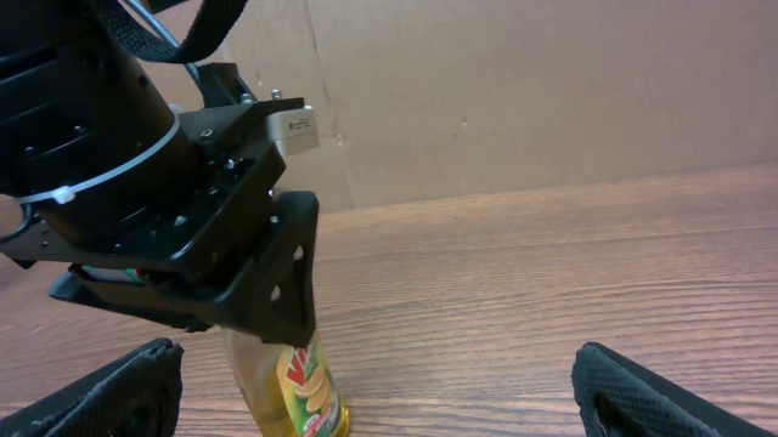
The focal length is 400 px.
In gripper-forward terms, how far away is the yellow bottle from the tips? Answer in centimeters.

8.7 centimetres

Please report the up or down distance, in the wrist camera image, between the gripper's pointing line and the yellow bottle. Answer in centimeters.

12.2 centimetres down

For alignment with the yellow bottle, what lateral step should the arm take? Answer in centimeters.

5.0 centimetres left

